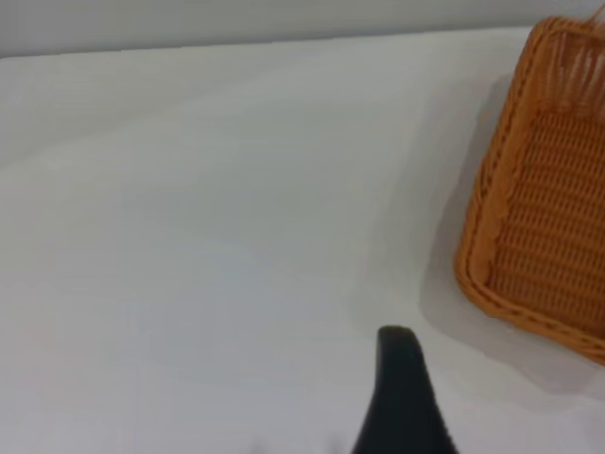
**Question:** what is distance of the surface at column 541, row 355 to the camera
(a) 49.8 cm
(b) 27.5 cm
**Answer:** (a)

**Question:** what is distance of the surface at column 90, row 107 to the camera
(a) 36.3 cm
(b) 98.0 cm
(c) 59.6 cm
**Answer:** (c)

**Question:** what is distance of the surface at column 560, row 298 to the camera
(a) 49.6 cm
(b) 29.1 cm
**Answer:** (a)

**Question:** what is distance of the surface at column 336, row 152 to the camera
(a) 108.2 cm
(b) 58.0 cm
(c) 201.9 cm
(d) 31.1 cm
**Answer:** (b)

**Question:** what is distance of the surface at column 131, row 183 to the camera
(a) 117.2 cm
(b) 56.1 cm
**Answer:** (b)

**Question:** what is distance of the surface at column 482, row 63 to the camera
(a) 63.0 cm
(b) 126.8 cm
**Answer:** (a)

